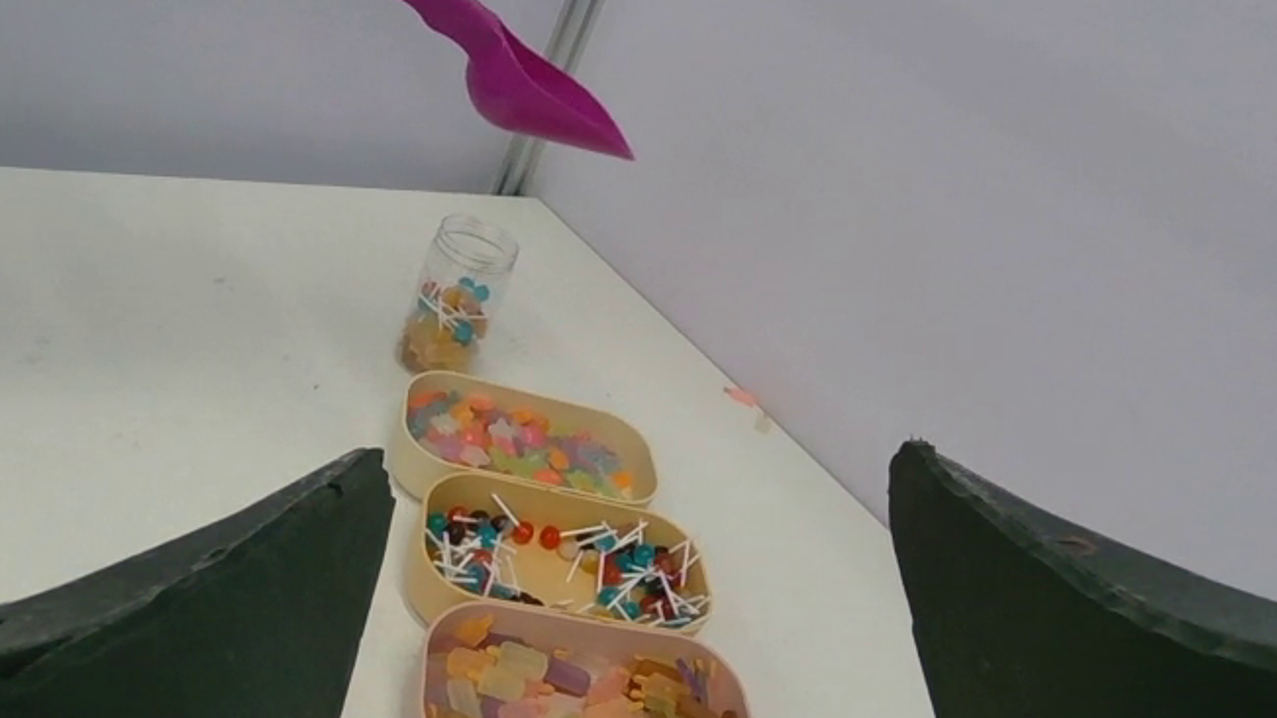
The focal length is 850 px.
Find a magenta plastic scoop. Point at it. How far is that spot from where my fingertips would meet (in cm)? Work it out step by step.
Where the fingertips would meet: pixel (637, 464), depth ≈ 14.9 cm
Magenta plastic scoop: pixel (530, 99), depth ≈ 46.2 cm
Forward = object depth − fingertip depth = 46.2 − 14.9 = 31.3 cm
Right of the fingertips ≈ -6.1 cm
Down from the fingertips ≈ -16.2 cm
Straight-line distance = √(forward² + right² + down²) = √(31.3² + (-6.1)² + (-16.2)²) = 35.8 cm
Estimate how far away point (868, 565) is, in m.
0.726
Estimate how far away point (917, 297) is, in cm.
74.9
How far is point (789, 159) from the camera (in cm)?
82.4
